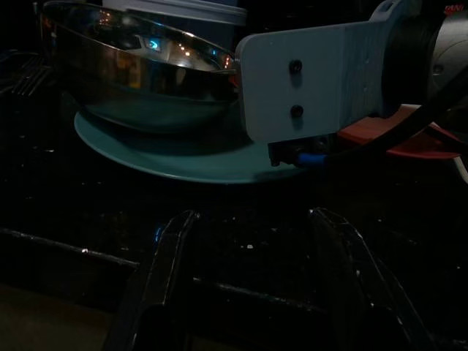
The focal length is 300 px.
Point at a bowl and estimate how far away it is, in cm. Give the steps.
Location: (138, 66)
Edge pixels: (44, 41), (228, 103)
Apparent span = sqrt((228 - 44)^2 + (103 - 41)^2) = 194 px
Physical span: about 13.2 cm
Distance = focal length * physical span / apparent span = 300 * 13.2 / 194 = 20.4 cm
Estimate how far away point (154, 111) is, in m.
0.210
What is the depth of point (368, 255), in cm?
7.7
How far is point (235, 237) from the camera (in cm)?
16.4
